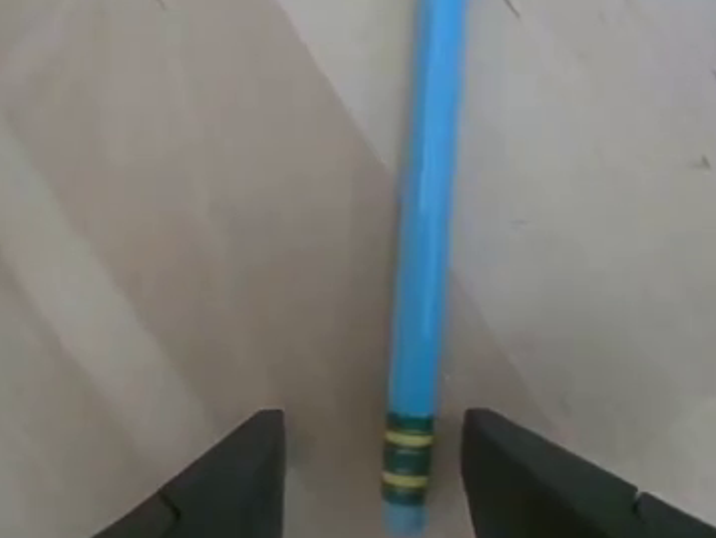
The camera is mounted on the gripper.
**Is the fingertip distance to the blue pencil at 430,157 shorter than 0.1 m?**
yes

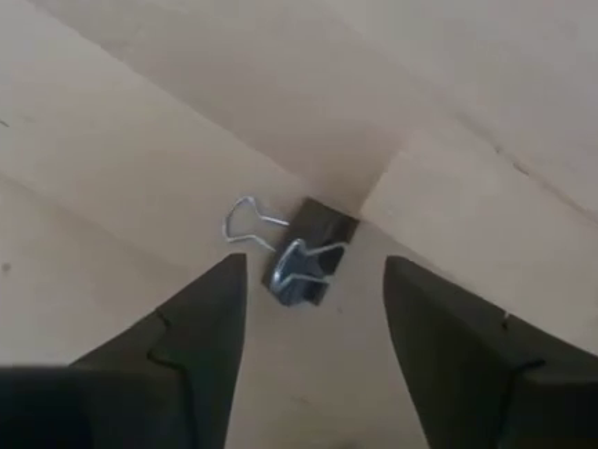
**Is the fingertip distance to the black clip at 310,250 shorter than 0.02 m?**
no

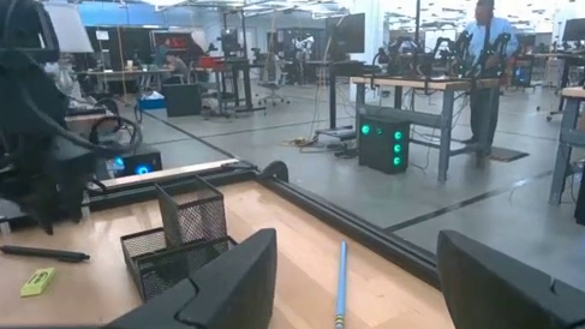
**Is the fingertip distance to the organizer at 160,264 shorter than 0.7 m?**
yes

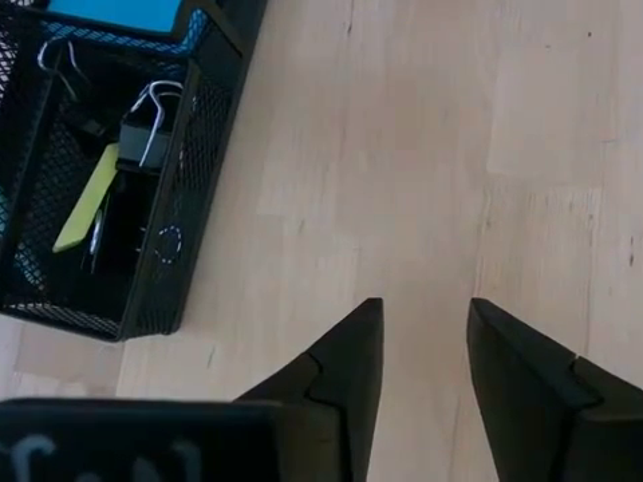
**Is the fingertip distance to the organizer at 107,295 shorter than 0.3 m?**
yes

